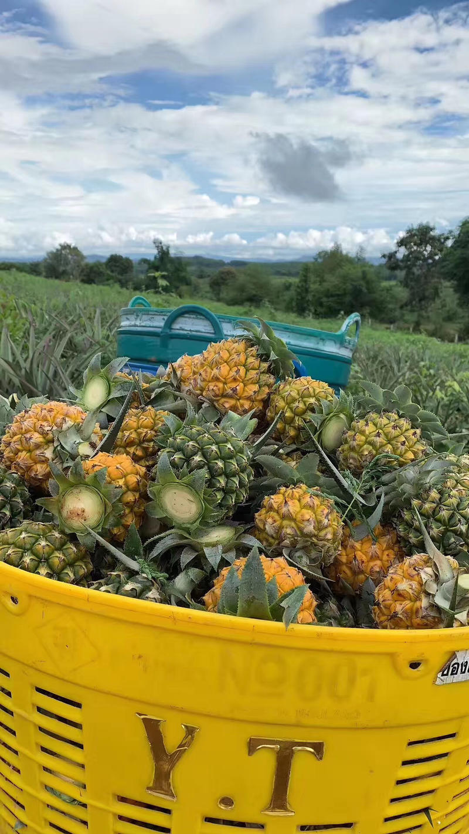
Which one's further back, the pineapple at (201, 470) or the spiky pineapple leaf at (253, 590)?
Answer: pineapple
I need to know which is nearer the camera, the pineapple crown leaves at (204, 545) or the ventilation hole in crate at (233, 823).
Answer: ventilation hole in crate
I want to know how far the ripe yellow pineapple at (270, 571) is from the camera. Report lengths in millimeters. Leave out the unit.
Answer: 883
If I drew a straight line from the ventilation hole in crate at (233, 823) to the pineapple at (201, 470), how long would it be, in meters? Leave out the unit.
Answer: 0.366
